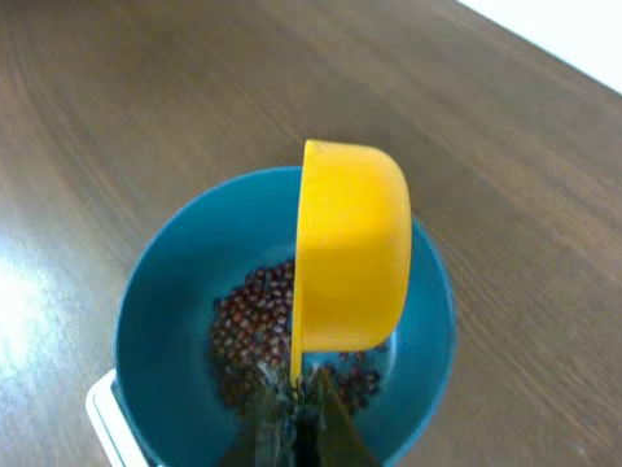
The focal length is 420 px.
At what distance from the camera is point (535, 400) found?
0.27m

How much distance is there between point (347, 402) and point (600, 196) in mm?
248

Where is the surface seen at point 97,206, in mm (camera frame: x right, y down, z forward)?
(-194, -24, 378)

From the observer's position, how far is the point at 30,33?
51.3 centimetres

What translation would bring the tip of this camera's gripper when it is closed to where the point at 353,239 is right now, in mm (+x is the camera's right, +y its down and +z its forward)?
(12, -33, 9)

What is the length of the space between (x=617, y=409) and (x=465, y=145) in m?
0.21

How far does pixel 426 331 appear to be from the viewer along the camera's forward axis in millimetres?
212

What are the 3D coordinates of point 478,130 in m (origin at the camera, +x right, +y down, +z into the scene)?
(0.144, -0.088, 0.362)

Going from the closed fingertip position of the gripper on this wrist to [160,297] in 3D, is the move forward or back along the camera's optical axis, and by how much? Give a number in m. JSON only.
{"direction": "forward", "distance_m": 0.147}

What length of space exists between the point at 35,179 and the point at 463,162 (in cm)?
39.8

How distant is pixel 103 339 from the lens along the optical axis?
319 mm

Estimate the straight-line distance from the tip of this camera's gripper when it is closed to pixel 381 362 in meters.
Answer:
0.17

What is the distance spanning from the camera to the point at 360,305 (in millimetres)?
105

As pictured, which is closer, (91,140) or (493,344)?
(493,344)

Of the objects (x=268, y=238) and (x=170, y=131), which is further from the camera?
(x=170, y=131)

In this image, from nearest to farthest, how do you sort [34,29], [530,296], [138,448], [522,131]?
[138,448] → [530,296] → [522,131] → [34,29]

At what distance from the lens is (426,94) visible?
387mm

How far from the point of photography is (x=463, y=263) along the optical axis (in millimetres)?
311

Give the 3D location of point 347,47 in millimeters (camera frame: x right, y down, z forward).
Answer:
(38, -190, 428)

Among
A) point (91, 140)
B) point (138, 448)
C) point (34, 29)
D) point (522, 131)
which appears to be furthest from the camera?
point (34, 29)

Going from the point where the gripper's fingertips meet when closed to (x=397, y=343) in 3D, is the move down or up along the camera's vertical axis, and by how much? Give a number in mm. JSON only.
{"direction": "down", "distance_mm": 29}

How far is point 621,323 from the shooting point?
279 mm

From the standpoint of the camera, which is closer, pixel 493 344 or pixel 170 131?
pixel 493 344

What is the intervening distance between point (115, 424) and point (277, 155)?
243mm

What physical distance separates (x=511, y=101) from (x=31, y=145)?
0.47 metres

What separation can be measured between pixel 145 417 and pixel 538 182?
12.50 inches

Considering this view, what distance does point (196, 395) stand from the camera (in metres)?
0.25
